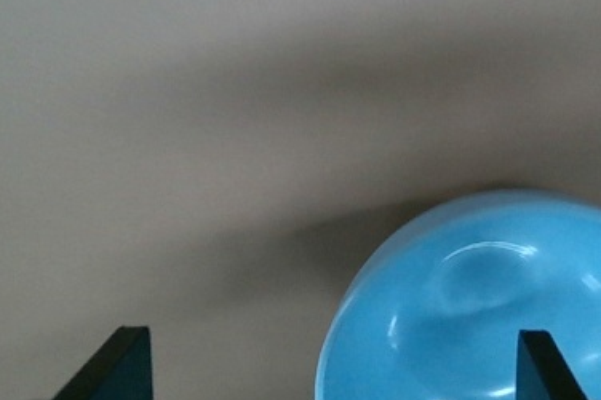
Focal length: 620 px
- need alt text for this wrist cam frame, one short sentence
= A shiny blue bowl sits on a plain surface between two dark gripper fingertips.
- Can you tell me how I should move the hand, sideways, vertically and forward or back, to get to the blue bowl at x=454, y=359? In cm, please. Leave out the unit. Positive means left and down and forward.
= [-4.3, 4.9, 8.8]
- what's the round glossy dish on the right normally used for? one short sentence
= It's normally used for holding food.
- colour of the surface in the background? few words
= Greyish beige.
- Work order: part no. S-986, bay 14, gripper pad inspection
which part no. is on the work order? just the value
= S-986
